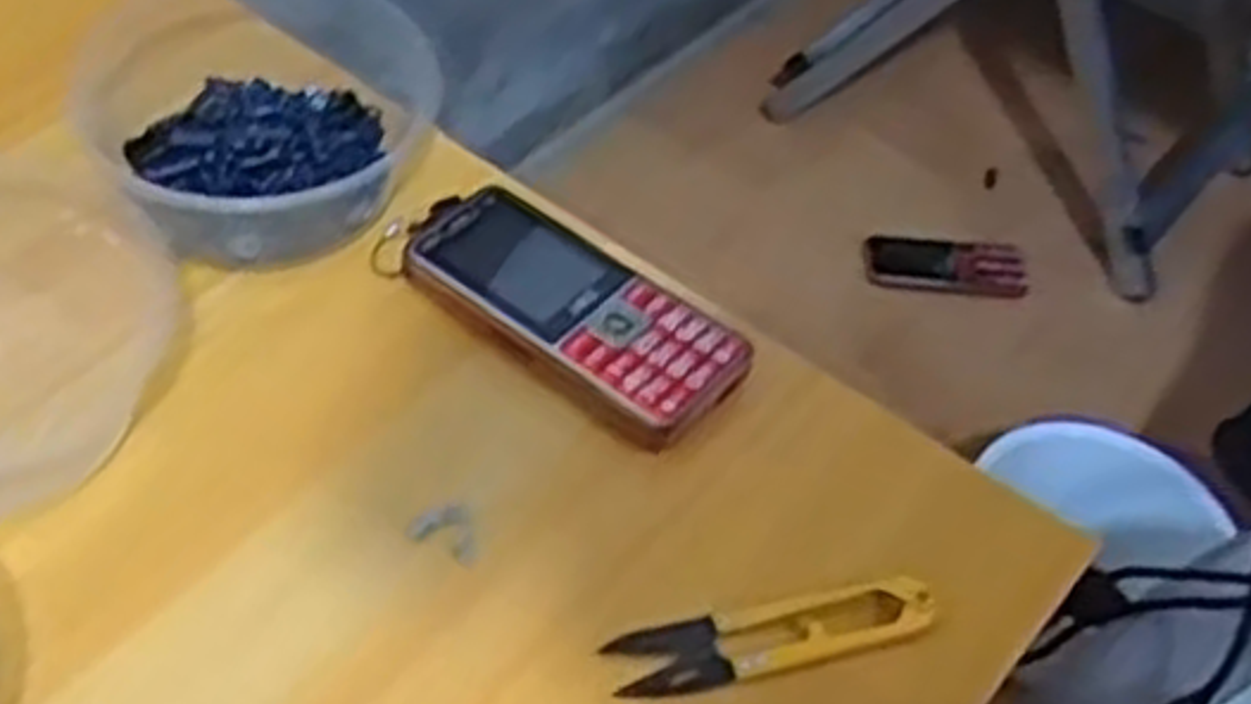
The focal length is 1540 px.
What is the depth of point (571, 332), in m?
0.562
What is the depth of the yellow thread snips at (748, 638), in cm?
48.6
